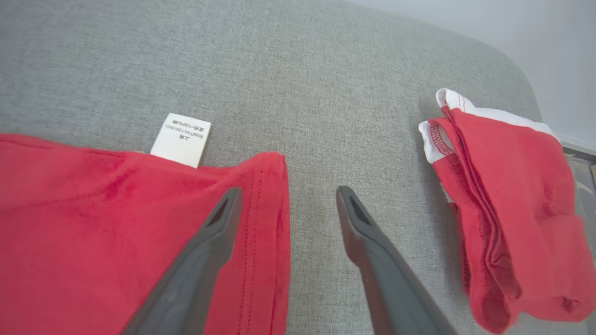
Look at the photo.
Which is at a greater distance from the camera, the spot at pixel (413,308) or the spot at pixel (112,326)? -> The spot at pixel (112,326)
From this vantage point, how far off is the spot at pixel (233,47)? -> 7.5 in
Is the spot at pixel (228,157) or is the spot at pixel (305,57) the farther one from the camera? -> The spot at pixel (305,57)
